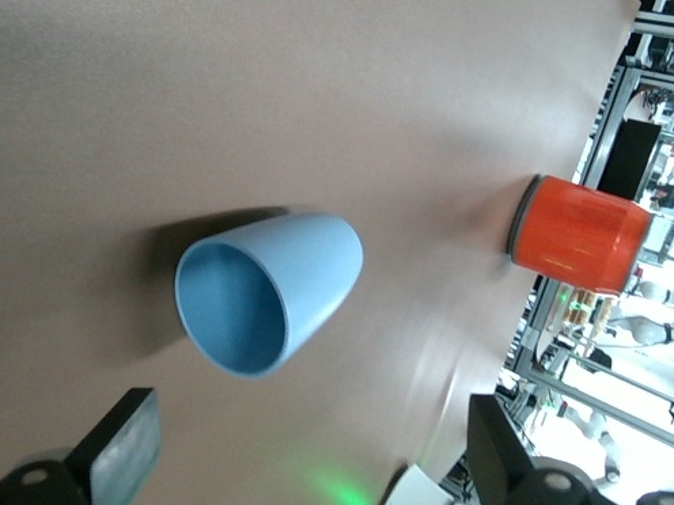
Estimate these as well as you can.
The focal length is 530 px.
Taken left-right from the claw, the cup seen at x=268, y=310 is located 3.8 centimeters left.
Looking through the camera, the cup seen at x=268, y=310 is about 32.2 centimeters away.
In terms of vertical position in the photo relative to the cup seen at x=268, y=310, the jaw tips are further down.
